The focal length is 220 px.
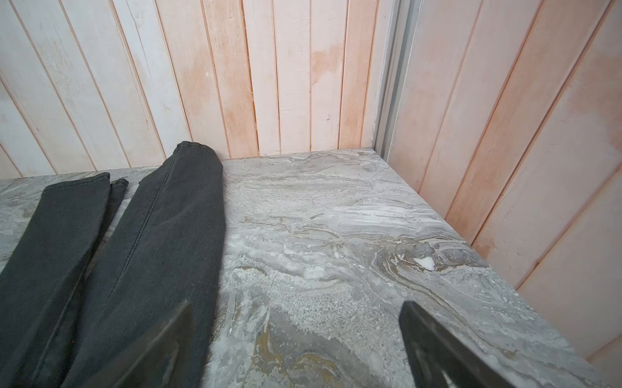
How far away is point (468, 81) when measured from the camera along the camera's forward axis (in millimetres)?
292

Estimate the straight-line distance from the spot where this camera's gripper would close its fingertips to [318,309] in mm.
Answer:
133

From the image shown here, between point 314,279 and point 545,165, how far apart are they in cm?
25.8

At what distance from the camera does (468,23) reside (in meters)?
0.284

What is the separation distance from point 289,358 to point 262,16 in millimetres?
459

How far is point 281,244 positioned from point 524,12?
354 millimetres

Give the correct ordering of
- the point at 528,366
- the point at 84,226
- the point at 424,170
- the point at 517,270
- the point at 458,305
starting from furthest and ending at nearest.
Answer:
the point at 424,170 → the point at 84,226 → the point at 517,270 → the point at 458,305 → the point at 528,366

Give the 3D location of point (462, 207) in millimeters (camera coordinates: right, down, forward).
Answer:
(240, 22, 316)

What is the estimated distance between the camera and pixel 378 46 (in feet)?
1.345

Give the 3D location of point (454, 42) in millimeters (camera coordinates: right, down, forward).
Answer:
(222, -197, 307)

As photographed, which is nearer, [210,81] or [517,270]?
[517,270]

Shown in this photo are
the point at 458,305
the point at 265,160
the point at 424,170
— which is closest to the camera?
the point at 458,305

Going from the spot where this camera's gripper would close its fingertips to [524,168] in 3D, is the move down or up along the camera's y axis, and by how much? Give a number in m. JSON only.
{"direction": "up", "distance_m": 0.073}

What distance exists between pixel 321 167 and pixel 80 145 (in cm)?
49.5

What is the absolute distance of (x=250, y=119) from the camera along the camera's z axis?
1.483ft

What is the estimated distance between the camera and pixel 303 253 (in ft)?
0.879

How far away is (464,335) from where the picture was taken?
190 mm

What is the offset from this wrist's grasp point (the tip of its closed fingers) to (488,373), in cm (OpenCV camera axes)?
(5.2, -0.4, -3.5)

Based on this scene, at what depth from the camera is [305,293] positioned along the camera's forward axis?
0.746 ft

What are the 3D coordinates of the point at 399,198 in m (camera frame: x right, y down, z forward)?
(0.165, 0.010, 0.356)

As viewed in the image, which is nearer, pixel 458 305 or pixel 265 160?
pixel 458 305

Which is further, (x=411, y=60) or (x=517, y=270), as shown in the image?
(x=411, y=60)

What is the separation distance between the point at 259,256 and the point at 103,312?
15.1 centimetres

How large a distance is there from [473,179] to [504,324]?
0.171m

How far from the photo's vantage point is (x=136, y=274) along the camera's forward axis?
232 mm

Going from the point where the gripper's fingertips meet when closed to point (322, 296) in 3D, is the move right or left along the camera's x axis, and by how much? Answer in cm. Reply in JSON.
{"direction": "right", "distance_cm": 2.4}

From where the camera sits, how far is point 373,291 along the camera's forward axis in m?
0.226
